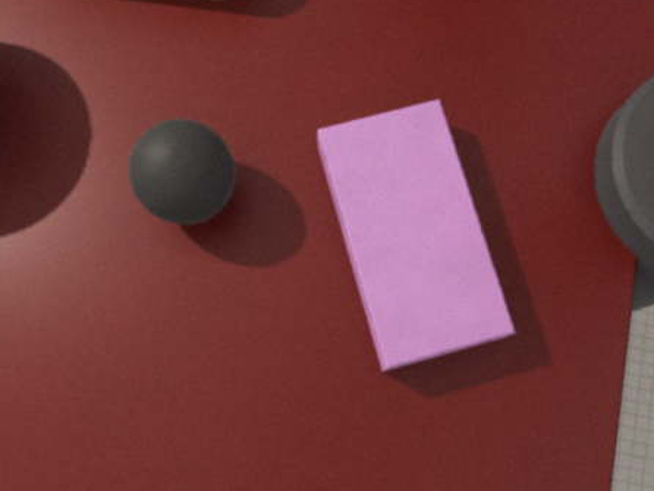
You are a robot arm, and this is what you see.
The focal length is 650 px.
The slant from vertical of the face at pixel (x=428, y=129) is 90 degrees.
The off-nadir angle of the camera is 14 degrees.
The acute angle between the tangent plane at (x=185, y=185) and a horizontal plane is 37 degrees.
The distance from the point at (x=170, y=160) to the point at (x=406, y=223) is 9.0 centimeters.
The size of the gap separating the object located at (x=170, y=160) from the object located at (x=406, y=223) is 3.5 centimeters.
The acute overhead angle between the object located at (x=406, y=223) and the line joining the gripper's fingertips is 75 degrees.
